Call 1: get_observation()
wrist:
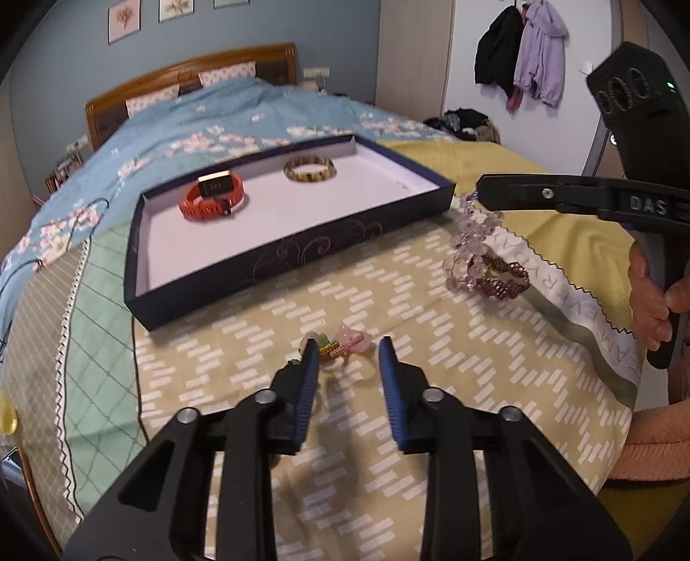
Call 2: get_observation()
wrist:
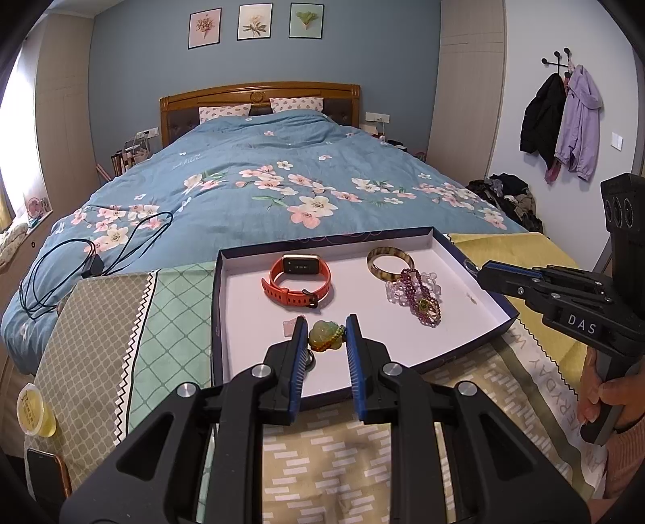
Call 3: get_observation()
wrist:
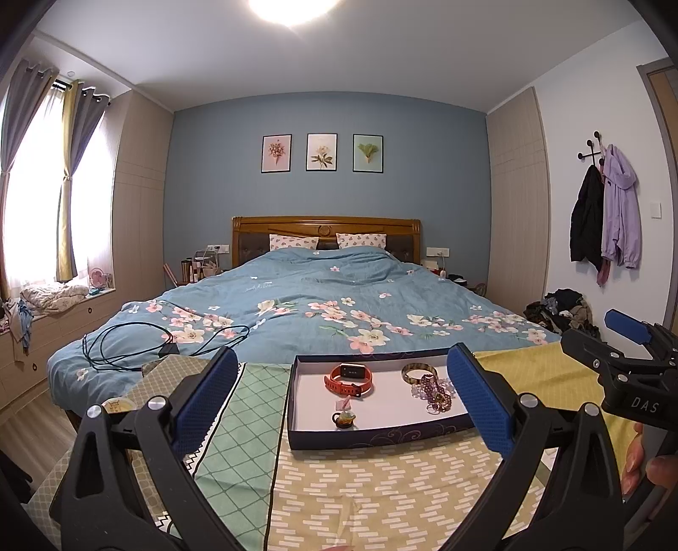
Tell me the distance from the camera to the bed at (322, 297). 40.9in.
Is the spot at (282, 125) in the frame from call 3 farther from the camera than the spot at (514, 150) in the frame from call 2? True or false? True.
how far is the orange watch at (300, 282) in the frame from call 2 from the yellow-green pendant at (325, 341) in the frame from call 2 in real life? 6.3in.
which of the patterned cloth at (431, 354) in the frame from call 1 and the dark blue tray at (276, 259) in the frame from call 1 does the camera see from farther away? The dark blue tray.
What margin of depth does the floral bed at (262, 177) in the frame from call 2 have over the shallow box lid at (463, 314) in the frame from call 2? 16.8in.
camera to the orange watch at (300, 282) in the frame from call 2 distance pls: 10.8in.
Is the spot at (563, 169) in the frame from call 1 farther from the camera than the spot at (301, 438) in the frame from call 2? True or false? True.
